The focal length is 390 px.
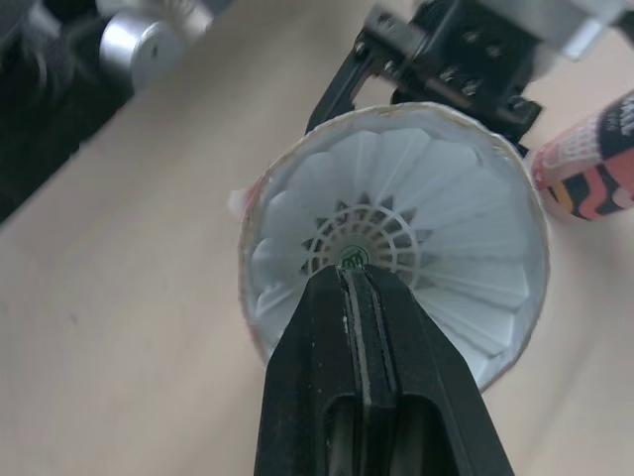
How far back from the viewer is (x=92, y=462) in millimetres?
180

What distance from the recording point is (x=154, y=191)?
20.9 centimetres

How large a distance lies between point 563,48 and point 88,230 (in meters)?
0.215

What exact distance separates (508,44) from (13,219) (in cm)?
23.0

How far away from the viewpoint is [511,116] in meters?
0.137

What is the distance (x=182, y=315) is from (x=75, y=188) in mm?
87

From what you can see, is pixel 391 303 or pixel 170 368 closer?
pixel 391 303

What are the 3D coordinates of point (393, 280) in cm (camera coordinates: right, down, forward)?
(1.5, 0.8, 7.8)

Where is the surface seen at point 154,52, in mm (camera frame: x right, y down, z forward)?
(-147, -168, 341)

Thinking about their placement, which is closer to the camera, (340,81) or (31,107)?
(340,81)

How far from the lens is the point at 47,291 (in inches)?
7.39

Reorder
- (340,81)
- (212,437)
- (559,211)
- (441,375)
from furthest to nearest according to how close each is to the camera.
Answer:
1. (559,211)
2. (212,437)
3. (340,81)
4. (441,375)

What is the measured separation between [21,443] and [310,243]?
171 mm

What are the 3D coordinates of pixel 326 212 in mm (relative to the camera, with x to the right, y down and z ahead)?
(2, -8, 116)

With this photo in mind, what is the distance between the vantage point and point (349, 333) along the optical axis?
0.215 ft

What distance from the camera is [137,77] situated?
338 mm

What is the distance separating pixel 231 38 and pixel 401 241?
0.620 feet

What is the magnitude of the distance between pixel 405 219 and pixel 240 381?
13.4 cm

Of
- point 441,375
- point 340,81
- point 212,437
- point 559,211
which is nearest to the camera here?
point 441,375

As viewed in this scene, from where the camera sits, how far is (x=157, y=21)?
335 mm

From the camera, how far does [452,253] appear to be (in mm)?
113

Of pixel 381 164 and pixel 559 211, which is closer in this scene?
pixel 381 164

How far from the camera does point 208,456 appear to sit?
0.192m
